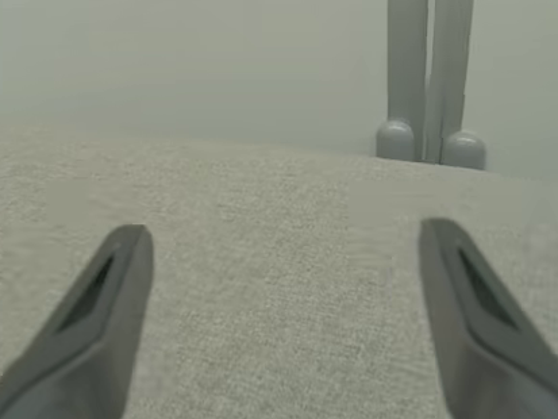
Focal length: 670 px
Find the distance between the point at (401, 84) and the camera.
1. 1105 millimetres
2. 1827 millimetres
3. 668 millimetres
3
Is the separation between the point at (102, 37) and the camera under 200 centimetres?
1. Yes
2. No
1
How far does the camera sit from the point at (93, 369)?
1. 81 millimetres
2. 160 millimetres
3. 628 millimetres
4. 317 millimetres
1
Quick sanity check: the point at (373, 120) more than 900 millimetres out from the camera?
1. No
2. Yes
1
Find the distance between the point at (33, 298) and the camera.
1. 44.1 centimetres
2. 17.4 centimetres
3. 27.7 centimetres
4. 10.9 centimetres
3
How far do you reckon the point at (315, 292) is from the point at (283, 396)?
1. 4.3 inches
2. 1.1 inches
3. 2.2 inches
3
